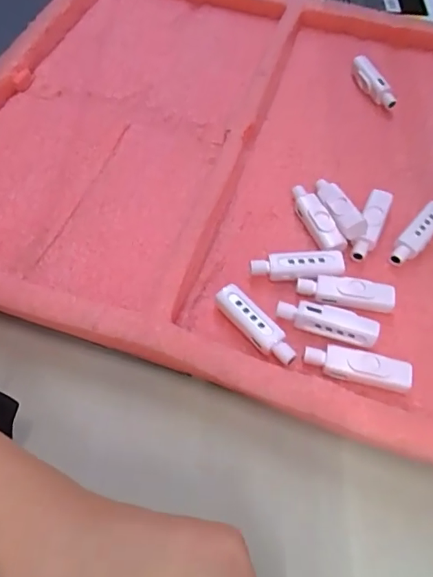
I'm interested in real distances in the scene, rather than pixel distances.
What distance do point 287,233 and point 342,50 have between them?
21.9cm

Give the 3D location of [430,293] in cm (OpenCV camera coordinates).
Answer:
(13.2, 0.3, 30.1)

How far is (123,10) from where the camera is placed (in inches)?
18.17

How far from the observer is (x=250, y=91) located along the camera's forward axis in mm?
380

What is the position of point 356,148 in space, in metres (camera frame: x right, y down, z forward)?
(0.108, -0.108, 0.373)

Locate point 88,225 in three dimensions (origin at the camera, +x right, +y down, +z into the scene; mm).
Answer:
(-85, -42, 319)

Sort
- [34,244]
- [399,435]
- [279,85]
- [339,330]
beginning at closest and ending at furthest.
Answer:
[399,435] < [339,330] < [34,244] < [279,85]

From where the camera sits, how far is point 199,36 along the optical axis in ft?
1.367

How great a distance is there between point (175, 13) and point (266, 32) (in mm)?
92

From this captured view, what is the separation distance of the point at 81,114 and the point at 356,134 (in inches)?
8.54

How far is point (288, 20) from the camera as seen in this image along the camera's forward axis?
1.417 ft

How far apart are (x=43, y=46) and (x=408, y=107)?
0.306 metres

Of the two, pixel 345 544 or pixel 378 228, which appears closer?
pixel 345 544

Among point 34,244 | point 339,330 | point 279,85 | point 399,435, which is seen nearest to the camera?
point 399,435

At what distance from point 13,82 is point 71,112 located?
5.3 cm

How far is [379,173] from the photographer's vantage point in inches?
14.20

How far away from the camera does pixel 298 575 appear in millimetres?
234

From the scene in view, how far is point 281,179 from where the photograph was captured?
35.0 cm

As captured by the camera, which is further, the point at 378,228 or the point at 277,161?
the point at 277,161

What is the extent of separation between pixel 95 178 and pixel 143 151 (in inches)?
1.69

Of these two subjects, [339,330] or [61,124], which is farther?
[61,124]

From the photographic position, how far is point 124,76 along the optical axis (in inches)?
15.41

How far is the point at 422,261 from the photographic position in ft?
1.032
